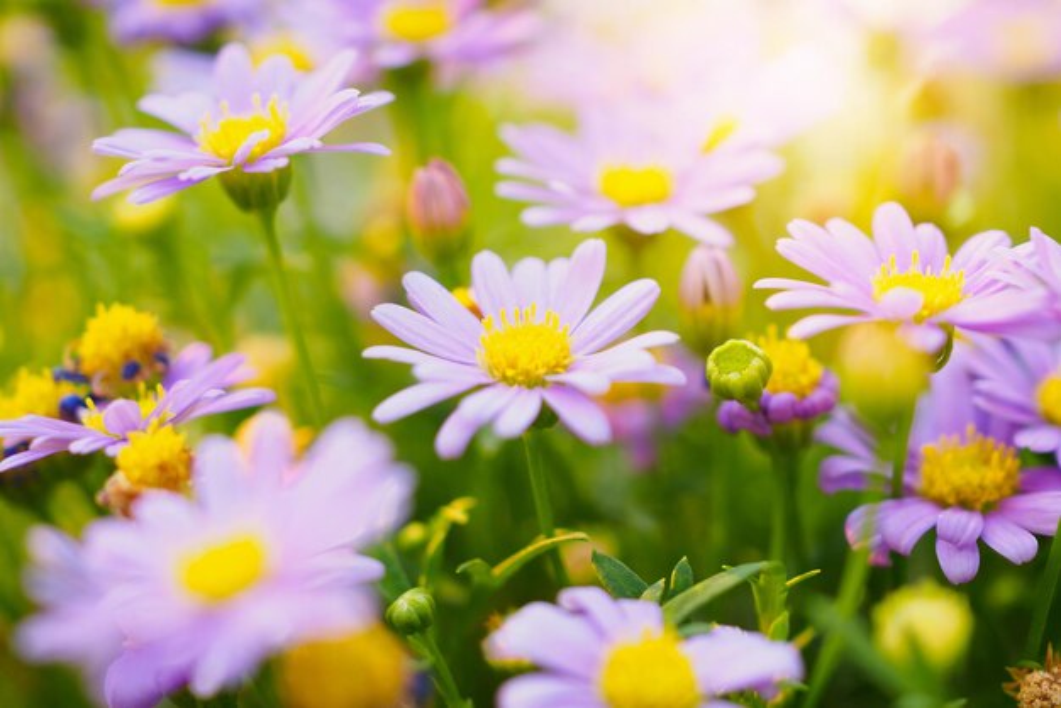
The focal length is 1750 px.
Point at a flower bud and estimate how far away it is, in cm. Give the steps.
Position in the image: (709, 297)
Endpoints: (709, 351), (711, 246)
Size in pixels = sqrt((711 - 709)^2 + (351 - 246)^2) = 105 px
Physical size: about 1.2 cm
Depth = focal length * physical size / size in pixels = 1750 * 1.2 / 105 = 20.0 cm
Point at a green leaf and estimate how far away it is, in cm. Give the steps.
Position in the image: (514, 561)
Endpoints: (472, 578), (583, 534)
Size in pixels = sqrt((583 - 472)^2 + (578 - 534)^2) = 119 px
Physical size: about 1.2 cm
Depth = focal length * physical size / size in pixels = 1750 * 1.2 / 119 = 17.6 cm
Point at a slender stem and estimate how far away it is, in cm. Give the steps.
Position in the image: (292, 314)
Endpoints: (263, 210), (319, 424)
Size in pixels = sqrt((319 - 263)^2 + (424 - 210)^2) = 221 px
Physical size: about 2.4 cm
Depth = focal length * physical size / size in pixels = 1750 * 2.4 / 221 = 19.0 cm
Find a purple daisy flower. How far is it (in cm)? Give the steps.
Position in the image: (521, 348)
Endpoints: (365, 354), (673, 334)
Size in pixels = sqrt((673 - 365)^2 + (354 - 334)^2) = 309 px
Physical size: about 3.1 cm
Depth = focal length * physical size / size in pixels = 1750 * 3.1 / 309 = 17.6 cm
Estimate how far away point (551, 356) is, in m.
0.172
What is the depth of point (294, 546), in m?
0.143
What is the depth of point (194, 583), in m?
0.140
